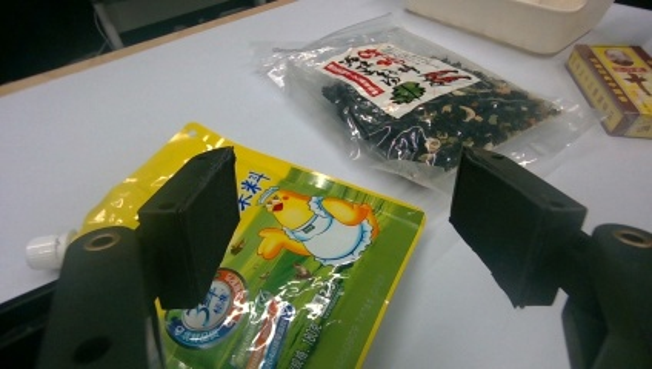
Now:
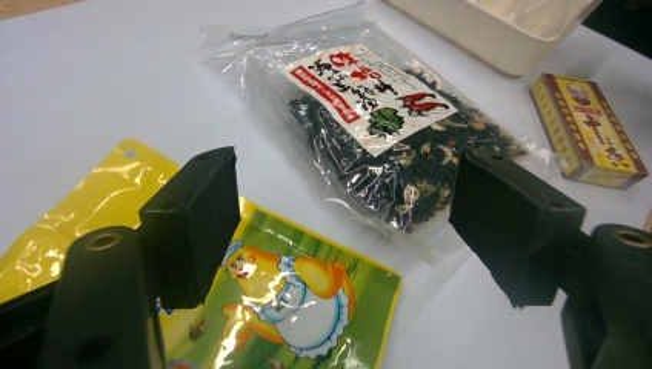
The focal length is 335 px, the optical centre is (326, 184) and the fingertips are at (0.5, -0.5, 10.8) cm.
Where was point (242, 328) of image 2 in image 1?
[274, 244]
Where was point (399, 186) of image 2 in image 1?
[420, 140]
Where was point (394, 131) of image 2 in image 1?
[415, 98]
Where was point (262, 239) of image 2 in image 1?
[295, 185]
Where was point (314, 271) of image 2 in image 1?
[341, 207]
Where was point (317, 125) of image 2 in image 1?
[345, 100]
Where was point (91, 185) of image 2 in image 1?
[164, 155]
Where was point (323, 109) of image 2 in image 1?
[351, 88]
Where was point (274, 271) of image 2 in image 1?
[304, 206]
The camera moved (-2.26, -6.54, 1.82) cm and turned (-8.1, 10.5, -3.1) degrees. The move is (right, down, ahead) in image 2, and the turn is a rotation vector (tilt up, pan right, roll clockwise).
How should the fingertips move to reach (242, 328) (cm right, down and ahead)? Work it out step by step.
Match in image 1: (274, 244)
Lens distortion: small
With the camera's turn undone = (274, 244) rotated by (8.1, -10.5, 3.1) degrees = (208, 193)
Disparity in y = 193 − 328 = -135 px
Pixels from centre = 193 − 184 = 9 px
Depth = (focal length × move down − pixels from centre × move ahead) ÷ disparity = (335 × (-6.54) − 9 × 1.82) ÷ (-135) = (-2190.9 − 16.38) ÷ (-135) = -2207.28 ÷ (-135) = 16.4 cm
Right of the camera = (x − centre x) × depth ÷ focal length = (242 − 326) × 16.4 ÷ 335 = -4.1 cm
Down from the camera = (y − centre y) × depth ÷ focal length = (328 − 184) × 16.4 ÷ 335 = 7.0 cm
Offset = (right, down, depth) − fingertips = (-4.1, 7.0, 16.4) − (0.5, -0.5, 10.8) = (-4.6, 7.5, 5.6) cm
If I closed now, would that point be between the fingertips? no
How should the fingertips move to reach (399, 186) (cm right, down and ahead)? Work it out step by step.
Match in image 1: (420, 140)
Lens distortion: small
With the camera's turn undone = (420, 140) rotated by (8.1, -10.5, 3.1) degrees = (361, 96)
Disparity in y = 96 − 186 = -90 px
Pixels from centre = 96 − 184 = -88 px
Depth = (focal length × move down − pixels from centre × move ahead) ÷ disparity = (335 × (-6.54) − (-88) × 1.82) ÷ (-90) = (-2190.9 − (-160.16)) ÷ (-90) = -2030.74 ÷ (-90) = 22.6 cm
Right of the camera = (x − centre x) × depth ÷ focal length = (399 − 326) × 22.6 ÷ 335 = 4.9 cm
Down from the camera = (y − centre y) × depth ÷ focal length = (186 − 184) × 22.6 ÷ 335 = 0.1 cm
Offset = (right, down, depth) − fingertips = (4.9, 0.1, 22.6) − (0.5, -0.5, 10.8) = (4.4, 0.6, 11.8) cm
If I closed now, would that point be between the fingertips? no
